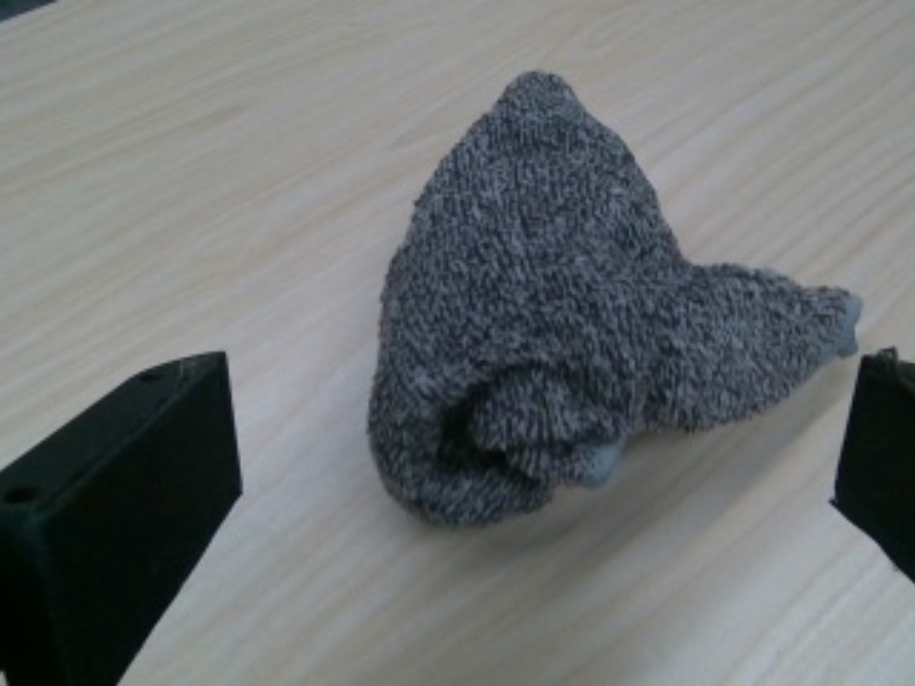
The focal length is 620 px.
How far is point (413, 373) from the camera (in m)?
0.140
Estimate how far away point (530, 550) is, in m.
0.170
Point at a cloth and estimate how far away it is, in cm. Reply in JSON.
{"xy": [567, 338], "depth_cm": 13.6}
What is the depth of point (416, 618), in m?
0.162
